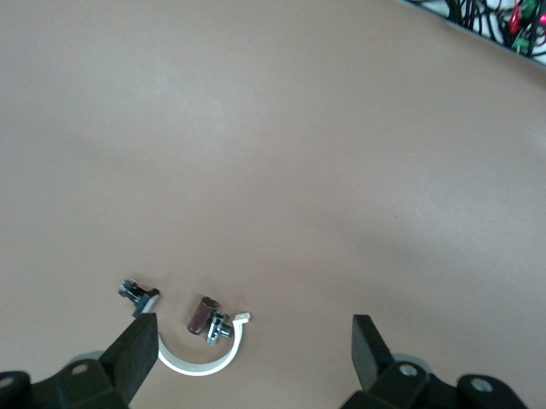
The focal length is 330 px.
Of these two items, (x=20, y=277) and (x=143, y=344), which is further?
(x=20, y=277)

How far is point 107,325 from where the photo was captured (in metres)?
0.60

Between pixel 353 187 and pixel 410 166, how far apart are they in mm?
99

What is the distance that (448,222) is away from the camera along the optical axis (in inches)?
21.85

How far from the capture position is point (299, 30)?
521 mm

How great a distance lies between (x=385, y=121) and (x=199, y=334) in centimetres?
47.9

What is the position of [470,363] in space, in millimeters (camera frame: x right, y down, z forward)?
(351, 280, 590)

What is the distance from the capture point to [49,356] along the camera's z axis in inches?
24.30

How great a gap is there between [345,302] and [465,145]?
33.2 centimetres

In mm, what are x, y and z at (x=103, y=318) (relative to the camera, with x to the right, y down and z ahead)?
(-316, 202, 603)

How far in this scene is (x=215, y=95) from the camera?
21.24 inches

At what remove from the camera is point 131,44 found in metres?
0.53

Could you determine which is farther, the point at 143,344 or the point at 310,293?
the point at 310,293

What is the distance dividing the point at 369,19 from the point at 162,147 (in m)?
0.39

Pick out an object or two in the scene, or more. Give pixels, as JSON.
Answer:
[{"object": "half-ring", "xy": [205, 367]}]

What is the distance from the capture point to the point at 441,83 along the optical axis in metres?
0.52

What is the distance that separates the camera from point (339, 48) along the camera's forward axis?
523 millimetres

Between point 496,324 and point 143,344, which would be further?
point 496,324
